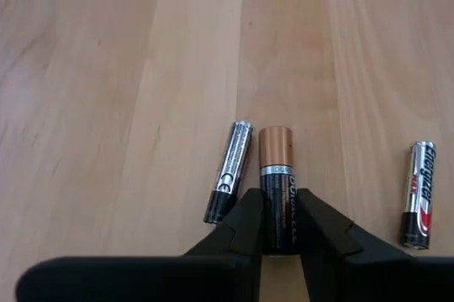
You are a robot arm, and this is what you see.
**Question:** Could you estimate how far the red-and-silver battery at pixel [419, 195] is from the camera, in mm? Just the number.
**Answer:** 97

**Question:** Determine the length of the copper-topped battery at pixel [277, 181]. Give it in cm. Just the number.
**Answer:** 4.5

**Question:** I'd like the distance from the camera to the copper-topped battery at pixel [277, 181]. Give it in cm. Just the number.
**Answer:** 9.6

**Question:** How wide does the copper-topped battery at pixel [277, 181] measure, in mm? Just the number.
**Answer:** 12

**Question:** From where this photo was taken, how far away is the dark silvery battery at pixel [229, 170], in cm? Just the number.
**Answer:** 9.8

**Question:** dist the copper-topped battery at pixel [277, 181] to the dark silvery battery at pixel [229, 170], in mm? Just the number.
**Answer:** 18

